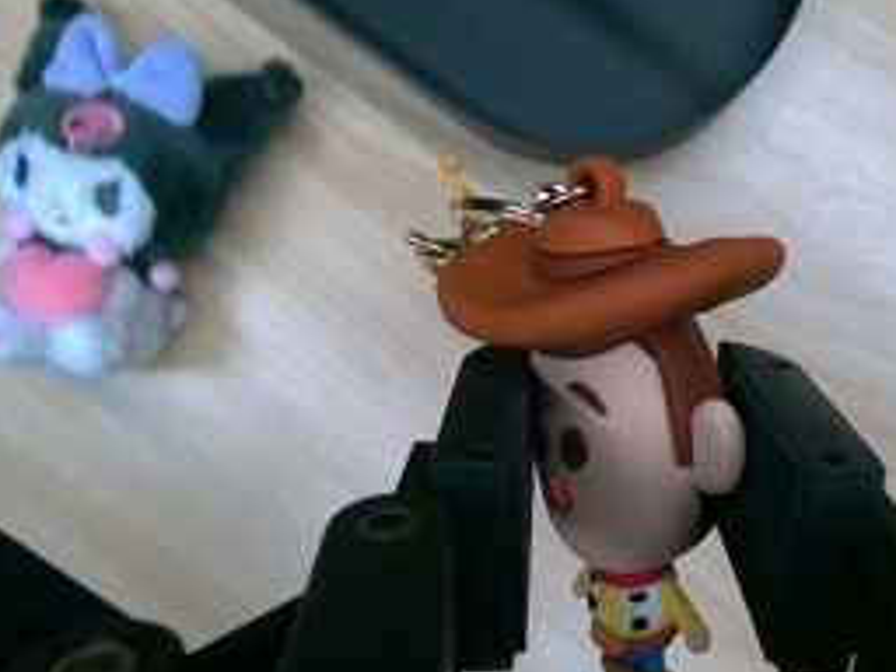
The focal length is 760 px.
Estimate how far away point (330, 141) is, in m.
0.285
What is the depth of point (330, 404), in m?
0.291
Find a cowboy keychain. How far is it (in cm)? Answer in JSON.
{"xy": [572, 285], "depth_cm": 9.0}
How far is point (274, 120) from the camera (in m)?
0.265
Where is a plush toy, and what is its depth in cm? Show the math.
Position in the image: (127, 138)
Edges: (64, 369), (173, 40)
Apparent span = √((173 − 64)² + (369 − 40)²) = 347 px
Physical span ≈ 11.0 cm
Distance from the camera = focal length × physical span / apparent span = 760 × 11.0 / 347 = 24.1 cm
